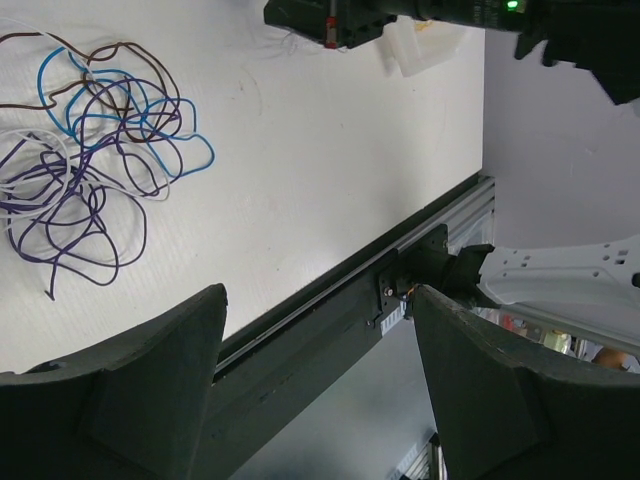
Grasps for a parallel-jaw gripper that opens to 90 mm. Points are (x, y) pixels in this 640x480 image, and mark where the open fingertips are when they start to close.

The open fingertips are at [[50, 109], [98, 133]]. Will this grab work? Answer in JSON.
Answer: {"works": true}

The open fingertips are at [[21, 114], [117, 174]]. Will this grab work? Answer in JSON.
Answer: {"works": true}

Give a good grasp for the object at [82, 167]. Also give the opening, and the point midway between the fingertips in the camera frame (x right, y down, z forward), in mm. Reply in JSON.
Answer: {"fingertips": [[43, 157], [113, 179]], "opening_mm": 45, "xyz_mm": [-169, -54, 272]}

